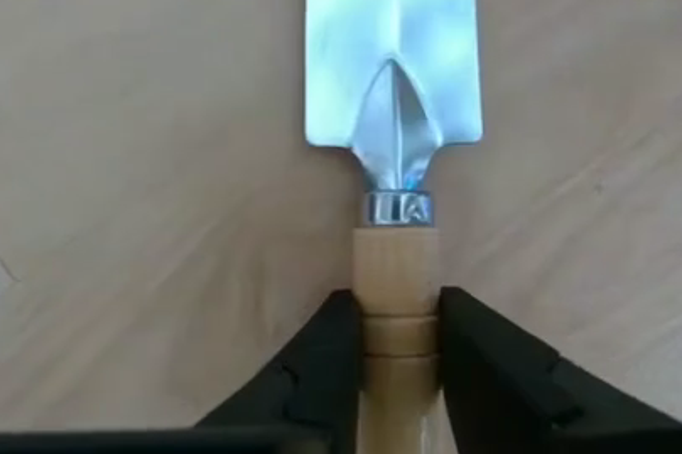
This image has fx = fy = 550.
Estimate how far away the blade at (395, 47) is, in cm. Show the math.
True size ~ 3.3 cm
Opposite edges: (306, 47), (476, 47)
Size in the image = 476 - 306 = 170 px
Depth = focal length * true size / size in the image = 550 * 3.3 / 170 = 10.7 cm
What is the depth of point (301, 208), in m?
0.113
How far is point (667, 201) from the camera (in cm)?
12.9
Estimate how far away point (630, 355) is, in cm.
13.1
